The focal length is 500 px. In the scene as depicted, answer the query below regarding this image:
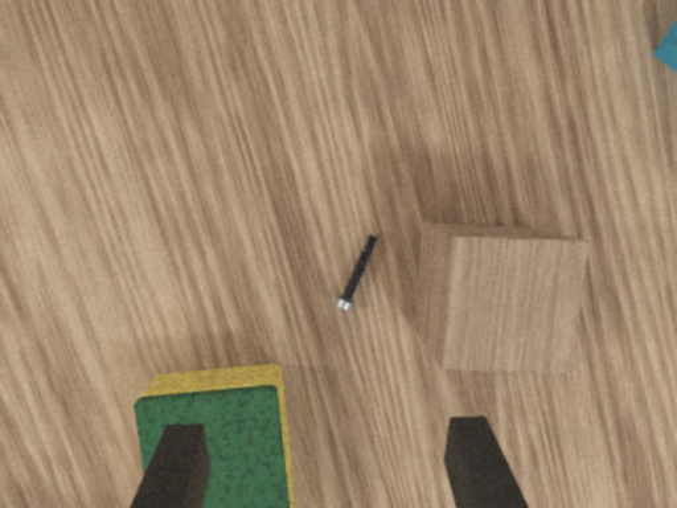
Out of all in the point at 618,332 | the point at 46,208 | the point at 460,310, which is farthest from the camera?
the point at 618,332

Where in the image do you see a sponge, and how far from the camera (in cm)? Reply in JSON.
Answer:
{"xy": [230, 430], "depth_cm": 23.7}

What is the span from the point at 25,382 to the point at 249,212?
149 mm

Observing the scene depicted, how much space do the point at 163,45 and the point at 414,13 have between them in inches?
4.86

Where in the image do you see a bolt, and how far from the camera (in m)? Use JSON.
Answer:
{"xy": [356, 275], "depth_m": 0.257}

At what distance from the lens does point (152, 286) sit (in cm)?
26.0

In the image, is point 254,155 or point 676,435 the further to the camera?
point 676,435

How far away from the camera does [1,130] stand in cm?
24.5

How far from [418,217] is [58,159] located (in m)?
0.183

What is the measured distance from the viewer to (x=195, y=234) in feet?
0.842

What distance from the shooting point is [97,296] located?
0.850 feet

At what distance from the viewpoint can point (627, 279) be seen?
0.891 ft

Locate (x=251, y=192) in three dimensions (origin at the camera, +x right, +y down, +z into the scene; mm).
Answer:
(-44, -31, 255)

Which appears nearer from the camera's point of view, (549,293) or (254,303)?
(549,293)

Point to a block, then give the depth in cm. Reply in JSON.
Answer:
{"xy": [500, 298], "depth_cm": 20.9}

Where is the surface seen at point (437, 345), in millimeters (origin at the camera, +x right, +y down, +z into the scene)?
(44, 41, 222)

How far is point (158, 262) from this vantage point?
10.16 inches

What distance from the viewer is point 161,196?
0.830ft

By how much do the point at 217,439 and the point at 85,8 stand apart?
0.214 metres

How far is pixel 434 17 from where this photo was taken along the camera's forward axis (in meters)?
0.246
